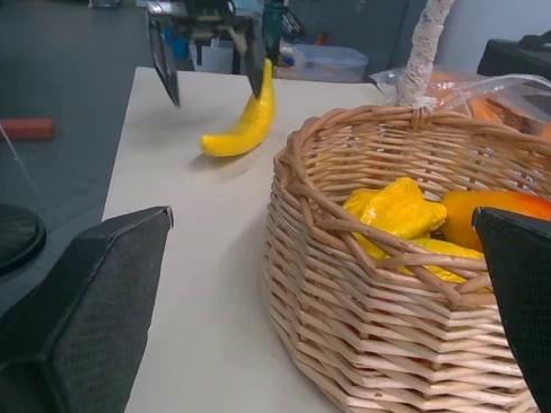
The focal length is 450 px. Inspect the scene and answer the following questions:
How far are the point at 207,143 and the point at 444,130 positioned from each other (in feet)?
0.690

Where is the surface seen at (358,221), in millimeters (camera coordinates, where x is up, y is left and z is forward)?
(-6, -34, 183)

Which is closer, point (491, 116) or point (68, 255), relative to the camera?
point (68, 255)

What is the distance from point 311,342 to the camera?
0.762 feet

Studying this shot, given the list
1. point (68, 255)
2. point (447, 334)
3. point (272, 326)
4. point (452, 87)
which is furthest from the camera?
point (452, 87)

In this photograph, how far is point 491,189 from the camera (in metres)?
0.320

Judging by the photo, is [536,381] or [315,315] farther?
[315,315]

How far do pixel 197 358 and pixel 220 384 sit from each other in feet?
0.071

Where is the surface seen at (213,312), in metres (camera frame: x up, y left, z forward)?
(-0.065, 0.037, 0.279)

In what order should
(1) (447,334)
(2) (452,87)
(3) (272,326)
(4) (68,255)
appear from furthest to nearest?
1. (2) (452,87)
2. (3) (272,326)
3. (1) (447,334)
4. (4) (68,255)

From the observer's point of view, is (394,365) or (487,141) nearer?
(394,365)

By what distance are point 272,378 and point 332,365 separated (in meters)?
0.038

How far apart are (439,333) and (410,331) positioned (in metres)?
0.012

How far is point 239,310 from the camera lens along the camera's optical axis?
0.925 feet

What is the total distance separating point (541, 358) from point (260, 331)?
0.685 ft

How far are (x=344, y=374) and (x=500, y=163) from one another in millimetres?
199

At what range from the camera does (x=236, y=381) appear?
23.6 cm

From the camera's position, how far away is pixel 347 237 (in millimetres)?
187

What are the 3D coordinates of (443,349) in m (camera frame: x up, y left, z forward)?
(-0.058, -0.068, 0.178)

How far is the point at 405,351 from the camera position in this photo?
187 millimetres

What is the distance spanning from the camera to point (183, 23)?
1.286 ft

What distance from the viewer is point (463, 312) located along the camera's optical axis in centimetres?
17.0

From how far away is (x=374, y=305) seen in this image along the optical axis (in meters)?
0.187
